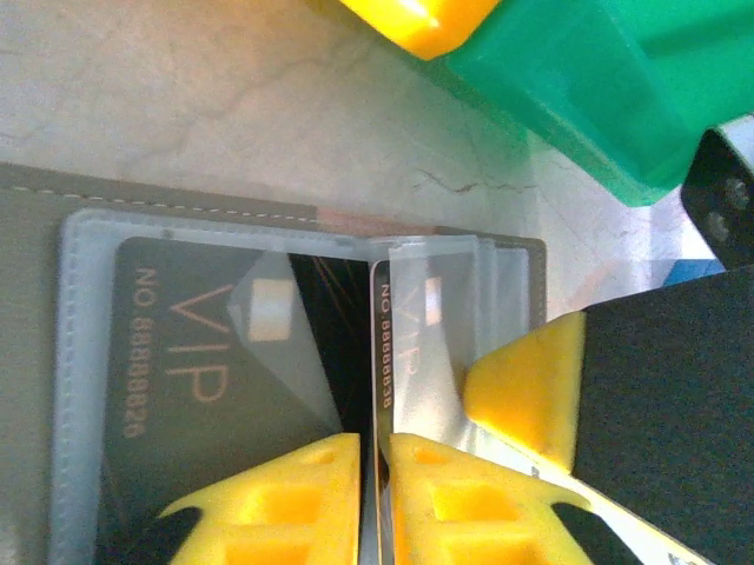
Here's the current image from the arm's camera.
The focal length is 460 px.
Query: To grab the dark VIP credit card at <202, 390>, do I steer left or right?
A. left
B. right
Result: A.
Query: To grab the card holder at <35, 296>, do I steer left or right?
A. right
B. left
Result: B.
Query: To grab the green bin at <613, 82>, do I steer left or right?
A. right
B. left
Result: A.
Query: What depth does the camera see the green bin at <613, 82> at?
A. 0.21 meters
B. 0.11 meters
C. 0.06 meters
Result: B.
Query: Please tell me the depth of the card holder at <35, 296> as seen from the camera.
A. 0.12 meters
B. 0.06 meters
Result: B.
